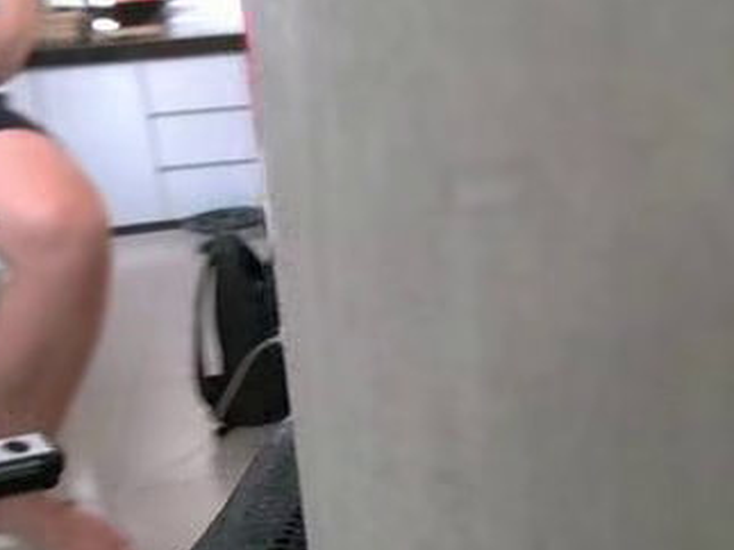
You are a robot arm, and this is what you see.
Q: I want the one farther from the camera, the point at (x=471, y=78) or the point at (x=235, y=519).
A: The point at (x=235, y=519)
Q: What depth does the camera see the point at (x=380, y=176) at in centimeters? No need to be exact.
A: Approximately 5 centimeters
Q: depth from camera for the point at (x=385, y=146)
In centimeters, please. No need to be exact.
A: Approximately 5 centimeters
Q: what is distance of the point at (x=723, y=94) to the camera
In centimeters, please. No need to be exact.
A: Approximately 4 centimeters
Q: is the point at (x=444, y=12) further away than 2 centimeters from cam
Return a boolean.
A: True
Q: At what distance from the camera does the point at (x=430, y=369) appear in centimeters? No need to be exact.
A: Approximately 5 centimeters
